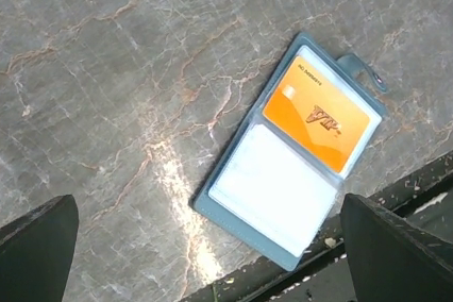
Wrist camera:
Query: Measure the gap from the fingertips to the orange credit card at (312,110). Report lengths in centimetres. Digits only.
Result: 22.2
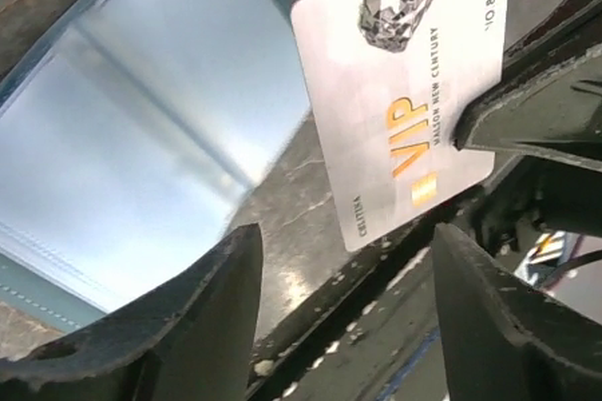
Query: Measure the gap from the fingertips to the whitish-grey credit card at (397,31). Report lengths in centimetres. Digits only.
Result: 5.5
